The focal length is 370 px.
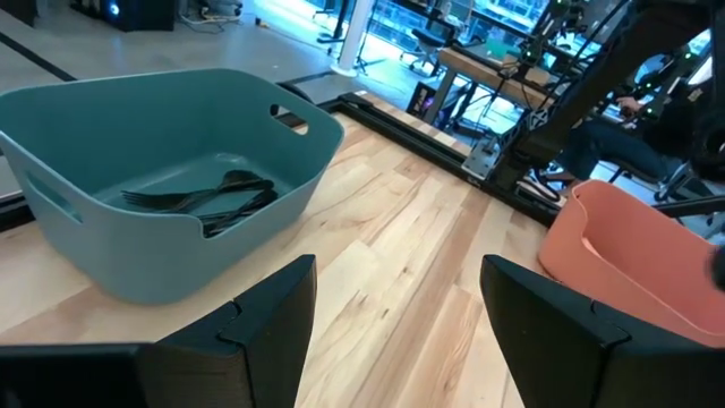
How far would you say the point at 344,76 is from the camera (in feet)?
11.400

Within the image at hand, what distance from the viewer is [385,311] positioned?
1.268 ft

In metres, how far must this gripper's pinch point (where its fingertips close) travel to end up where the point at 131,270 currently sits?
0.238

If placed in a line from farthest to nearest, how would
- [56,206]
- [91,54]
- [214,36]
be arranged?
[214,36] > [91,54] > [56,206]

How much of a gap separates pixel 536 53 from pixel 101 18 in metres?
2.980

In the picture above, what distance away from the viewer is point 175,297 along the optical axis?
1.007 feet

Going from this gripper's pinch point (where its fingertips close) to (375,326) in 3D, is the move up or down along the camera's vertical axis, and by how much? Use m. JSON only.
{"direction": "down", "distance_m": 0.100}

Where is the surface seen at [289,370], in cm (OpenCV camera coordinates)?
(-1.7, 3.6, 8.0)

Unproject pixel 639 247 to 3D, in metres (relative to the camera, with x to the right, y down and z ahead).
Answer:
(0.436, 0.064, 0.580)

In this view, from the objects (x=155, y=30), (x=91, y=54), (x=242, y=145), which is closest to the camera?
(x=242, y=145)

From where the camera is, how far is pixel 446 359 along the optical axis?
36.3 centimetres

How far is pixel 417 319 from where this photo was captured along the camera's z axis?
15.45 inches

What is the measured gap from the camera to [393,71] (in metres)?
4.141

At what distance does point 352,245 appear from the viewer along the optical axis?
45.1cm

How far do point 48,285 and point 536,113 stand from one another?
2.217 feet

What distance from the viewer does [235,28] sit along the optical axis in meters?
3.507

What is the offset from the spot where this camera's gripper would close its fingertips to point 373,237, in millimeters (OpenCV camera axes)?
(-1, 20, 367)

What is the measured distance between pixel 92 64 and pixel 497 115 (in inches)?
118.17

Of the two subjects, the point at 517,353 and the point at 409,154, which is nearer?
the point at 517,353

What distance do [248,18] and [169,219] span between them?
4372mm

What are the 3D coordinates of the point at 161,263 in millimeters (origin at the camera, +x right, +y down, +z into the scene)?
(-148, 40, 263)

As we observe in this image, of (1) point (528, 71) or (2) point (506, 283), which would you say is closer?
(2) point (506, 283)

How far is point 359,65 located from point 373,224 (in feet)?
11.821

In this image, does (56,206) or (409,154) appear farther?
(409,154)

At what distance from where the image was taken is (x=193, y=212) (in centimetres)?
40.1

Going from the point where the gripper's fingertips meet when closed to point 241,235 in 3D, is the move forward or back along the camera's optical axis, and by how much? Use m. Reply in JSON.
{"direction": "forward", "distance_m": 0.219}

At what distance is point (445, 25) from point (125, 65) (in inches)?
109.26
